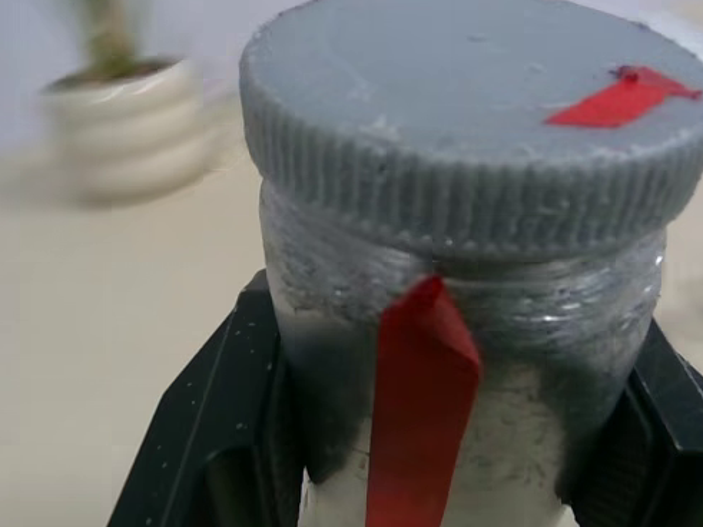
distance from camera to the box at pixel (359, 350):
no box visible
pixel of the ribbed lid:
(480, 110)
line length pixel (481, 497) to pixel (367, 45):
5.2 cm
